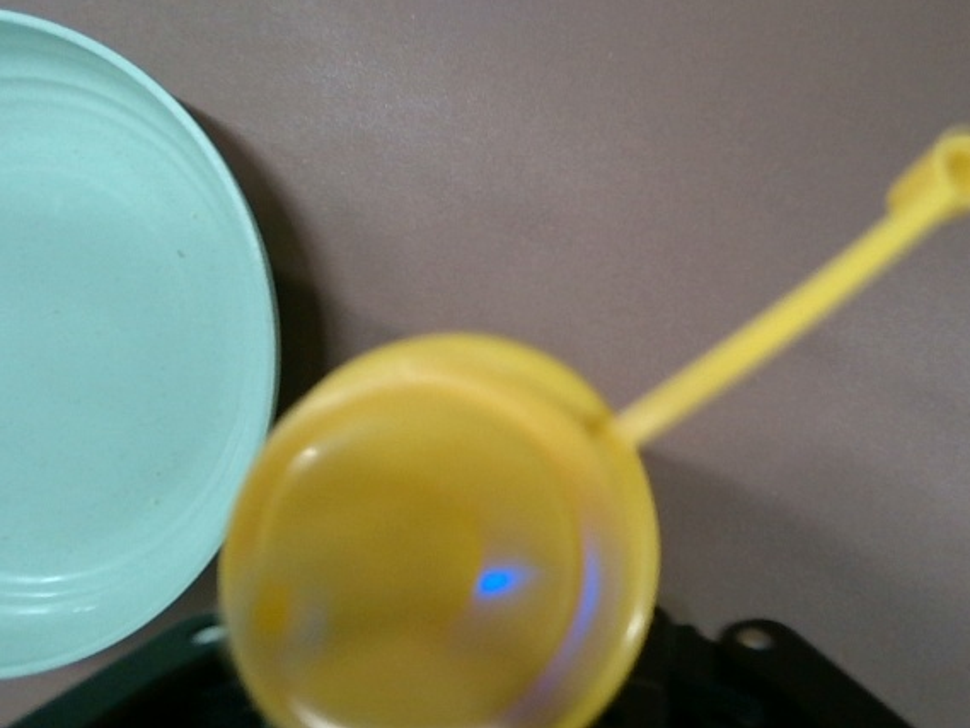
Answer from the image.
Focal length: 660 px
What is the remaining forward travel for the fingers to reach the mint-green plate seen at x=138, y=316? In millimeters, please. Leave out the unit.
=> 57
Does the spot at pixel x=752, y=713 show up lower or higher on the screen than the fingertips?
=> lower
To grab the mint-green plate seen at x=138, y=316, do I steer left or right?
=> left
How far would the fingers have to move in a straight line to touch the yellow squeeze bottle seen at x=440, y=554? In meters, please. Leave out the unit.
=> 0.069
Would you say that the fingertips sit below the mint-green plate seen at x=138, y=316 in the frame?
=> yes
